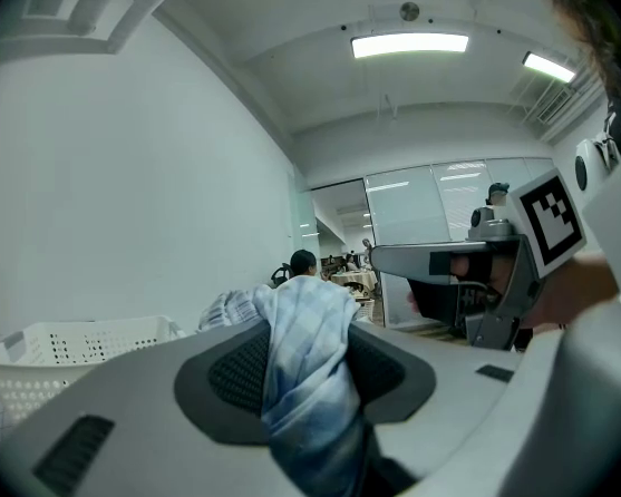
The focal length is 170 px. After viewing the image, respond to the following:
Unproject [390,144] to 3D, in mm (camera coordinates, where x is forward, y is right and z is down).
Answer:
(2431, 1381, -1763)

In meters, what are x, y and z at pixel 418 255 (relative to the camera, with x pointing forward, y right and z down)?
(0.128, 0.090, 0.007)

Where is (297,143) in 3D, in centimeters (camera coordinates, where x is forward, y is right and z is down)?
(282.3, -24.1, -198.0)

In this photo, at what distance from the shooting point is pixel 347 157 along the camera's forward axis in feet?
8.640

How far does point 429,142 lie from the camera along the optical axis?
224.9 centimetres

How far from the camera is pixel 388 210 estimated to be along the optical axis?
2472mm

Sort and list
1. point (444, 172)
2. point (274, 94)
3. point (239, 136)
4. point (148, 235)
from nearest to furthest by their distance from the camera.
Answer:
point (148, 235), point (239, 136), point (274, 94), point (444, 172)

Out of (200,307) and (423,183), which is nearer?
(200,307)

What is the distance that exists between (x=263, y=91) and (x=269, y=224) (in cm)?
193.8

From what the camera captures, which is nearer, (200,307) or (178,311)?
(178,311)

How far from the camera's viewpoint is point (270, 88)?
1.746 meters

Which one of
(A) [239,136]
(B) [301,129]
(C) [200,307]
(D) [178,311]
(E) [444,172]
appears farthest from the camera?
(B) [301,129]

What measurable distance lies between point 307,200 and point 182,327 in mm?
2374

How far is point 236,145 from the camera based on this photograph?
107.0 cm

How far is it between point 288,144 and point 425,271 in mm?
3111

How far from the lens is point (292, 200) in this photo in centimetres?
206.9

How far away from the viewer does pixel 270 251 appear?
140.6 cm

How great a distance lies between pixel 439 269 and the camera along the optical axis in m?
0.114

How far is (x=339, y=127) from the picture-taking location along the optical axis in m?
2.630

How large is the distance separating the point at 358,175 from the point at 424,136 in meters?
1.425

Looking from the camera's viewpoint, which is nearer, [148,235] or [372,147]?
[148,235]

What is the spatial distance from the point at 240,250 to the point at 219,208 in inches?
11.58

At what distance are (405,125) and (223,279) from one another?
3511 mm
